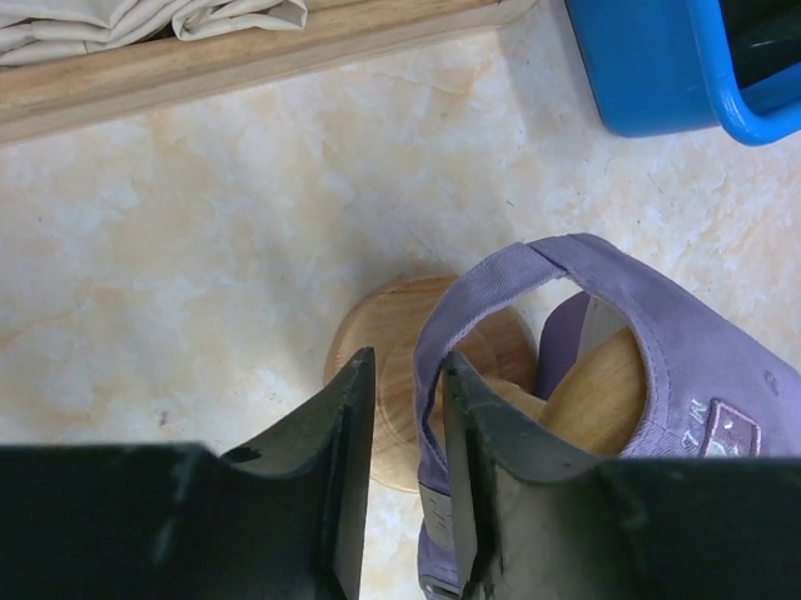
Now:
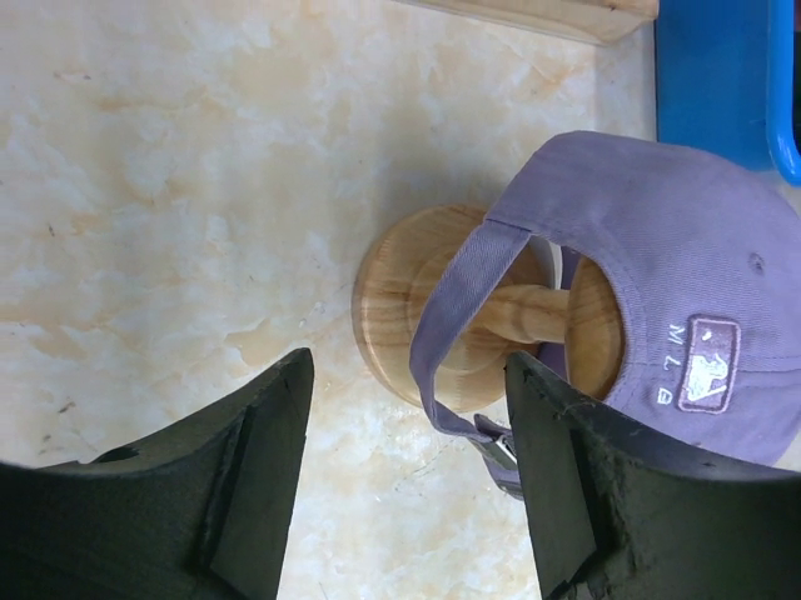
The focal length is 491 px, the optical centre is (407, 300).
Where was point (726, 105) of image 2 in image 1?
[660, 67]
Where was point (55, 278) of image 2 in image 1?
hidden
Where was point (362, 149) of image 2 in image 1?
[280, 264]
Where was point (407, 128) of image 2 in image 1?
[319, 219]
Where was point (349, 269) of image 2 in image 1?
[312, 388]
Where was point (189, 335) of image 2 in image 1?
hidden
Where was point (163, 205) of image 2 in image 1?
[100, 413]
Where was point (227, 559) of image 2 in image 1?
on the gripper
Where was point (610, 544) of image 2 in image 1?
on the gripper
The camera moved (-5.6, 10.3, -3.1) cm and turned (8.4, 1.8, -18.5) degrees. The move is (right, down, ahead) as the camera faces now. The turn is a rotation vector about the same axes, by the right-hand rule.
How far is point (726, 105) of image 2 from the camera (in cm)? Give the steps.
Match in image 1: (660, 67)
Lens distortion: small
Without the rotation = (660, 67) rotated by (-8.4, -1.8, 18.5) degrees = (676, 234)
Parallax in y = 234 - 105 = 129 px
Pixels from centre = 234 - 300 = -66 px
Depth = (focal length * move down - pixels from centre * move ahead) / parallax = (491 * 10.3 - (-66) * (-3.1)) / 129 = (5057.3 - 204.6) / 129 = 4852.7 / 129 = 37.6 cm
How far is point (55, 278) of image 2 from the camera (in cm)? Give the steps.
Match in image 1: hidden, so can't triangulate
Depth by eye: about 27.9 cm
